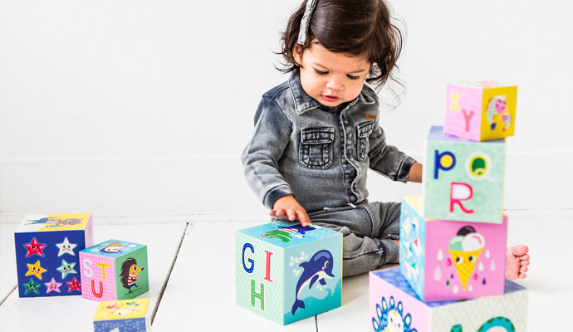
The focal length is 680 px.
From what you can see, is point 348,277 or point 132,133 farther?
point 132,133

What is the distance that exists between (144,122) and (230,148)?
239 millimetres

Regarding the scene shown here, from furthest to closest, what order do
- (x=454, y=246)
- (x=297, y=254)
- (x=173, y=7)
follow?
(x=173, y=7), (x=297, y=254), (x=454, y=246)

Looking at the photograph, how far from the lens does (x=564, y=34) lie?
1797 mm

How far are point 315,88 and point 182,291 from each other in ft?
1.58

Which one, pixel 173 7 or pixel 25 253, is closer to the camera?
pixel 25 253

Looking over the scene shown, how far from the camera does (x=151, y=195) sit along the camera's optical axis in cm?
185

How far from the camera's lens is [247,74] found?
179 centimetres

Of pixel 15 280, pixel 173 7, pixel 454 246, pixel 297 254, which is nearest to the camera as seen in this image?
pixel 454 246

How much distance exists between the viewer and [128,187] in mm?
1841

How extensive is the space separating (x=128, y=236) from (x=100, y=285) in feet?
1.38

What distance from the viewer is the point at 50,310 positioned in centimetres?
125

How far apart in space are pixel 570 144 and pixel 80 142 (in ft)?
4.36

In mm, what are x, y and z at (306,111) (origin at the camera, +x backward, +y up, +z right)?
(-1423, 114, 43)

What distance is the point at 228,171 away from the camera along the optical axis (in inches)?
72.6

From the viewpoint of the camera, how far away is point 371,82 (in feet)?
5.05

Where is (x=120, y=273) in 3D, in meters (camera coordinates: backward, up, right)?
(-1.25, -0.20, -0.30)

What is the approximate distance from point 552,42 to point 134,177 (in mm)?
1171

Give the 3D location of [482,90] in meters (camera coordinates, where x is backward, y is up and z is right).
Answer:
(-0.91, 0.10, 0.26)

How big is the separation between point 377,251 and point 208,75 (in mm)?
680

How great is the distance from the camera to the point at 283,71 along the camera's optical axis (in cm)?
167

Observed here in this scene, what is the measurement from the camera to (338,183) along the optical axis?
148cm
